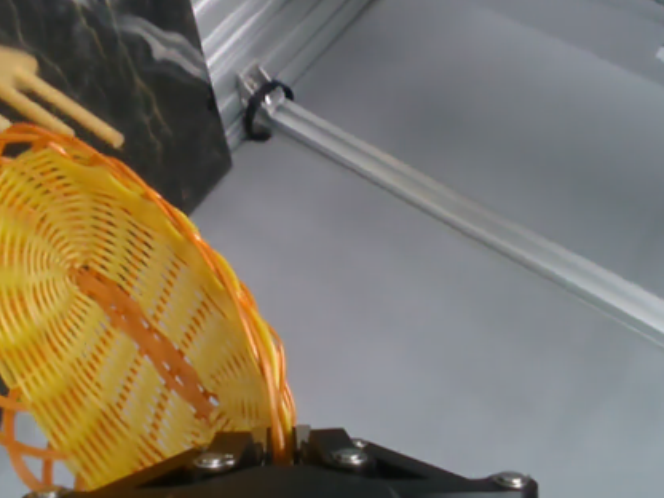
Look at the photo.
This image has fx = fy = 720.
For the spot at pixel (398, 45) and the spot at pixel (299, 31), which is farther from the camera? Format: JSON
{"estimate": "spot at pixel (398, 45)"}
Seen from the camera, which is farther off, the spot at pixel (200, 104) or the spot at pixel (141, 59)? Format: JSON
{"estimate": "spot at pixel (200, 104)"}
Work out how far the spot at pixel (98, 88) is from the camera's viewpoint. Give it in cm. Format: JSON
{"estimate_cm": 54.7}
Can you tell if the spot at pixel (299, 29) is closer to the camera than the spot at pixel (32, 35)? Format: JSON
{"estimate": false}
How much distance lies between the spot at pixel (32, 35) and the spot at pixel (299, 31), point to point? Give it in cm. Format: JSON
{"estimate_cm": 35.7}
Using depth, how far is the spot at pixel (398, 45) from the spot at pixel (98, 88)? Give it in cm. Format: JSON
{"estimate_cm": 67.1}
